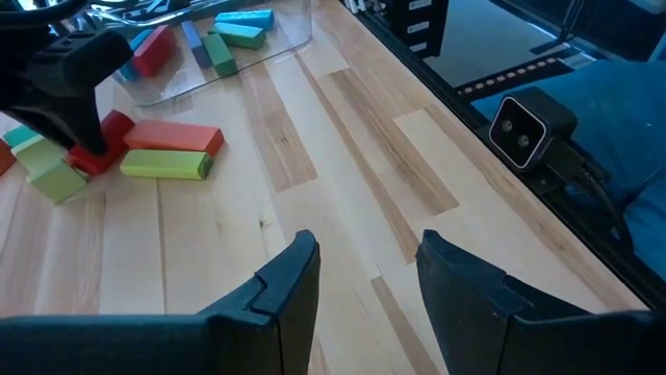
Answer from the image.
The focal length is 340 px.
Would a block dropped immediately to the image-right of the green notched block at x=246, y=36 crowd the space between the green notched block at x=246, y=36 and the small green block at x=58, y=181?
no
To make the green notched block at x=246, y=36's bounding box enclose the small green block at x=58, y=181 as well, do you extend it on the left or right side?
left
If a grayscale depth render shows close things white and distant things black, which would be blacker, the small green block at x=58, y=181 or the green notched block at x=246, y=36?
the green notched block
